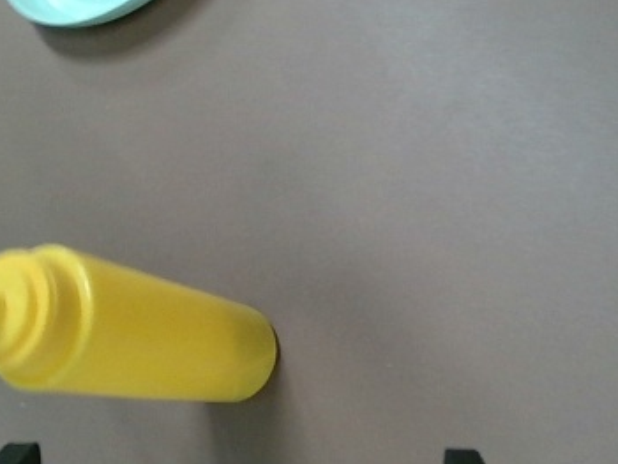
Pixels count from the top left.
Say the depth of pixel (221, 293). Measure in millimetres. Approximately 358 mm
In this picture, how far from the camera is pixel (509, 60)? Measure in millimetres. Approximately 324 mm
Can you tell if pixel (406, 83) is closer to the camera than pixel (474, 401)? True or false? False
Tell me the distance from the camera to pixel (532, 179). Measure in millimetres. Approximately 306 mm
Camera-to-pixel (467, 281) range? Measure in millimetres. Approximately 307 mm
Along the viewing direction, how far away is pixel (283, 411)? Measure in millimetres. Approximately 327 mm
What is the direct line distance between pixel (474, 401) and pixel (221, 293)? Measure in millimetres. Approximately 139 mm
